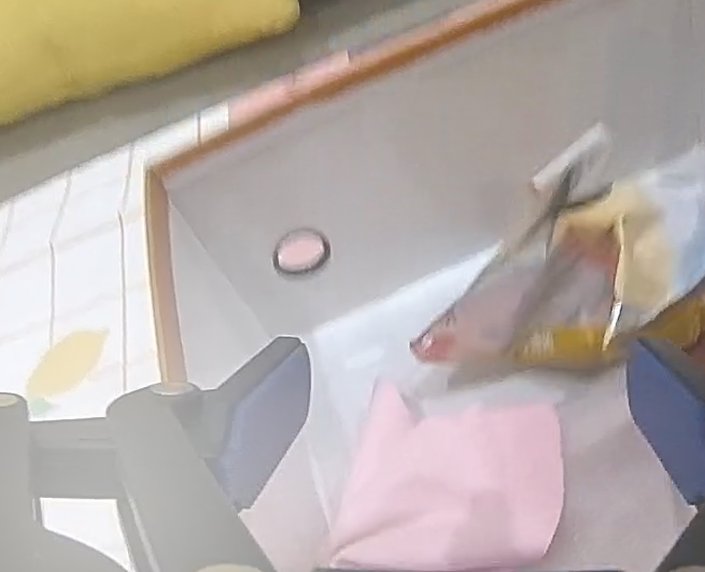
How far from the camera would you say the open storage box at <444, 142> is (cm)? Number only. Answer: 29.0
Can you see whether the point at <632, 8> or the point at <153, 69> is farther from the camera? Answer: point at <153, 69>
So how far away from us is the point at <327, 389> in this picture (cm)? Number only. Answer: 32.0
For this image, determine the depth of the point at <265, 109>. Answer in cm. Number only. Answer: 26.4
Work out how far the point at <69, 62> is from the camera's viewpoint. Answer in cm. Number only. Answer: 49.0
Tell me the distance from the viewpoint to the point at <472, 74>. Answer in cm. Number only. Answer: 27.2
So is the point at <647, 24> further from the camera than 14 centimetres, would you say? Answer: yes
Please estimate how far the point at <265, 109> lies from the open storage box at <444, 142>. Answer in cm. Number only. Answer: 6.9
